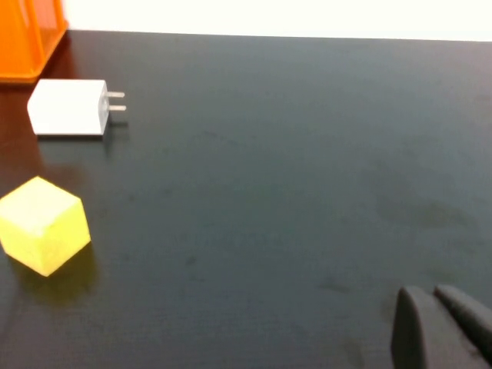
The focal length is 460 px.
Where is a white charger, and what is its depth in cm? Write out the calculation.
Location: (68, 108)
Edge pixels: (28, 107), (125, 107)
Size in the image = 125 - 28 = 97 px
True size ≈ 7.7 cm
Depth = focal length * true size / size in the image = 460 * 7.7 / 97 = 36.5 cm
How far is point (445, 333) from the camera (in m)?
0.091
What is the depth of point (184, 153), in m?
0.376
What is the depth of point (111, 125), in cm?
39.8
